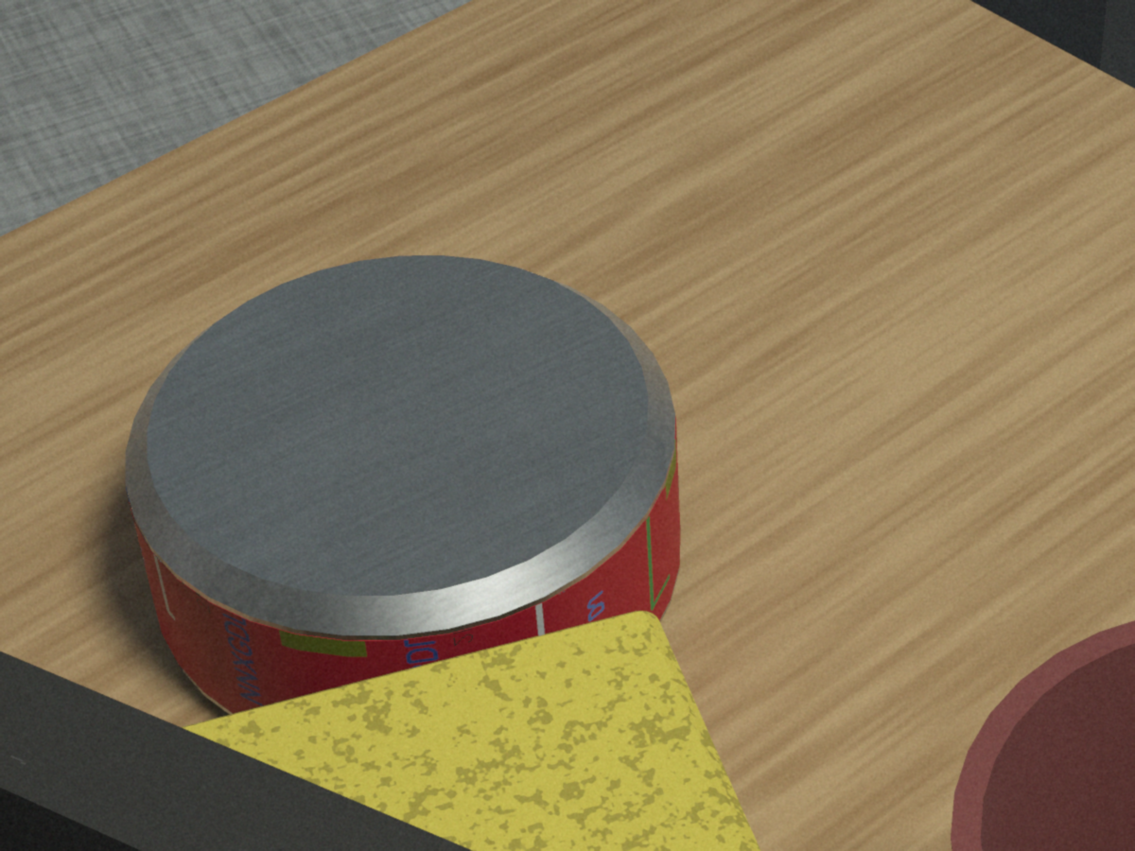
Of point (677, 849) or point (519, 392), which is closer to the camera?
point (677, 849)

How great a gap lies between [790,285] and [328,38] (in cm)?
12.6

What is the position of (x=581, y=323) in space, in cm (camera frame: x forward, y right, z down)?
(39.8, 0.2, -1.6)

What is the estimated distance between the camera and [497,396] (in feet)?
1.268

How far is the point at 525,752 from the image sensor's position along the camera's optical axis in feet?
1.104

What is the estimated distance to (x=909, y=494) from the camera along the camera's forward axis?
416 millimetres

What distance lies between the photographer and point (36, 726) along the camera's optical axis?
0.754 feet

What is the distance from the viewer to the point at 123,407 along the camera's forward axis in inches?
17.43

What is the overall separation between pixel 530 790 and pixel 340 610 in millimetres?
43

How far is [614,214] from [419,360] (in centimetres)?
9.2

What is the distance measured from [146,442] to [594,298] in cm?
10.4

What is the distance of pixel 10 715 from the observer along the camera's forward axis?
231mm

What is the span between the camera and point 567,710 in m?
0.341

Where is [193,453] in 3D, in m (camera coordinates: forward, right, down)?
(0.381, -0.057, 0.004)

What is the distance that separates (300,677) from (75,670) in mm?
50

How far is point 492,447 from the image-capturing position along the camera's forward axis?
1.241ft

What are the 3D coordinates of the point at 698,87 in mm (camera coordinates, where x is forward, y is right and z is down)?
(504, 26, -68)

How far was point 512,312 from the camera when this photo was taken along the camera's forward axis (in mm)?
401

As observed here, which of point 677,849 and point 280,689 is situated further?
point 280,689

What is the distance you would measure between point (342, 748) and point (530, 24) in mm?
226
